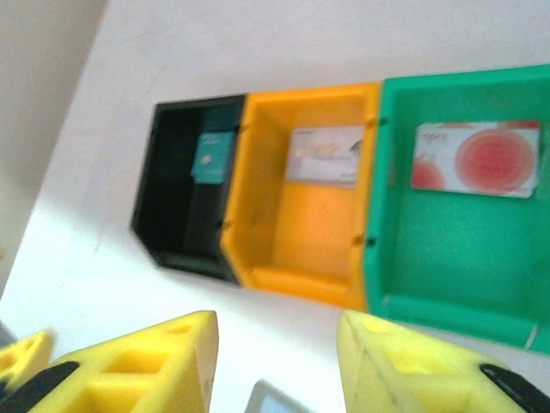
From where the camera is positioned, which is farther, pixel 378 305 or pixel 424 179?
pixel 424 179

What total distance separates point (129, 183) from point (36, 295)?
254 millimetres

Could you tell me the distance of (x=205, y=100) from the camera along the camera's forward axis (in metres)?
0.34

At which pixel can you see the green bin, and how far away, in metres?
[447,258], 0.277 metres

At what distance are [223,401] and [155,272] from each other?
172mm

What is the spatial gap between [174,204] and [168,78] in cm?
20.5

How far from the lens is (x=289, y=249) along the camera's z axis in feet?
1.13

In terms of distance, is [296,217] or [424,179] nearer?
[424,179]

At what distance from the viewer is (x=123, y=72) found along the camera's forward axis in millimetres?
536

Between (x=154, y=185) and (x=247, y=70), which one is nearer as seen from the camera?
(x=154, y=185)

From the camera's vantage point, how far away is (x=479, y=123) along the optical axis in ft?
0.90

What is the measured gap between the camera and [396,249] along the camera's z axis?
295 mm

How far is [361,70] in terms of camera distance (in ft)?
1.14

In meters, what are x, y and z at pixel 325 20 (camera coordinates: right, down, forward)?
(0.059, -0.210, 0.378)

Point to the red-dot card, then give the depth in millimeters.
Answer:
(477,159), 270 millimeters

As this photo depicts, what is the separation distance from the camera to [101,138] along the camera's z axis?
0.53m

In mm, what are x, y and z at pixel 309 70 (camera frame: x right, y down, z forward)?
(41, -152, 376)

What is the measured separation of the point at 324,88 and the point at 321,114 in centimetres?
3.6

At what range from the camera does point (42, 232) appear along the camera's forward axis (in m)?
0.56
